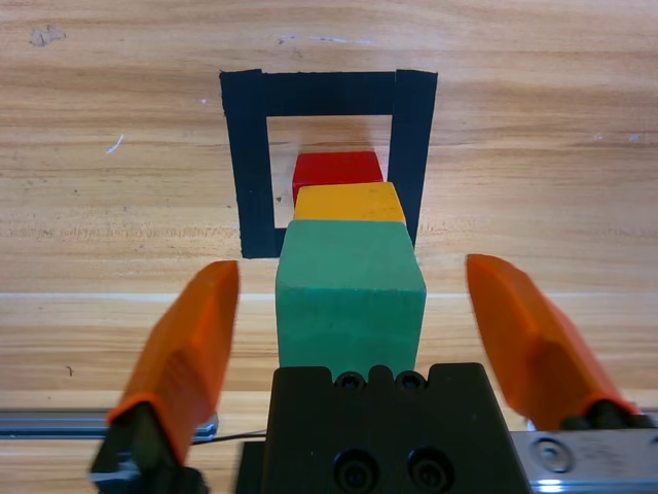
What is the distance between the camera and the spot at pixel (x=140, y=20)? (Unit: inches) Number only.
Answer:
7.0
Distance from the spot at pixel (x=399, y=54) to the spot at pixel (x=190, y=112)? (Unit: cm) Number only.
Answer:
10.4
